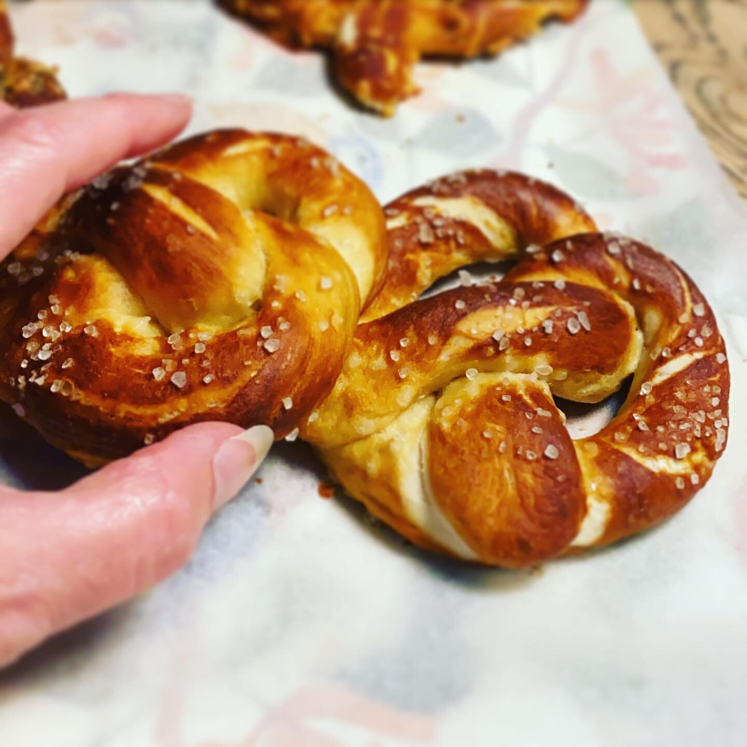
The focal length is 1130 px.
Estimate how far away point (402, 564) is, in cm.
27.4
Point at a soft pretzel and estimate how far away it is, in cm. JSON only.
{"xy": [505, 369], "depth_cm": 27.7}
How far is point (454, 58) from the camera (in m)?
0.40
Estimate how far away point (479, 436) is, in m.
0.26
